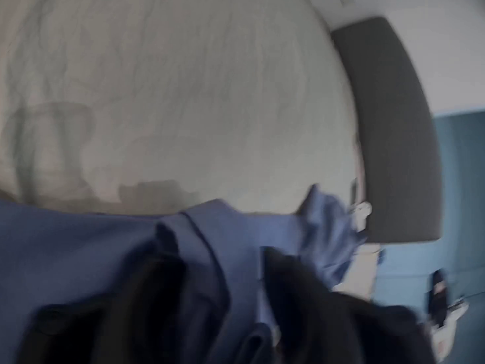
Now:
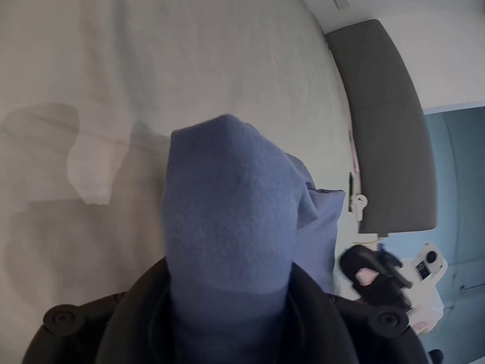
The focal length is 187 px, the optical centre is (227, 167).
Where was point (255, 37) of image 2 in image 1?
[231, 20]
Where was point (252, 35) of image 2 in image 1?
[226, 17]
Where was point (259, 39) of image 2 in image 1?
[237, 22]
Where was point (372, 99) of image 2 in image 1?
[380, 100]
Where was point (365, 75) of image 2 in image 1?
[372, 74]
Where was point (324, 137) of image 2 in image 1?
[323, 141]
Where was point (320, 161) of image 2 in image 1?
[317, 170]
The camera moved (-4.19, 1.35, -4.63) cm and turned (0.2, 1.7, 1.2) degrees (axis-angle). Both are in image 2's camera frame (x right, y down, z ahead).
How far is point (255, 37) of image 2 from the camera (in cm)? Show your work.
In image 1: (231, 20)
Lens distortion: too large to triangulate
Depth ≈ 21.1 cm
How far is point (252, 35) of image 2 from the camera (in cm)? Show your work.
In image 1: (226, 17)
Lens distortion: too large to triangulate
Depth ≈ 20.5 cm
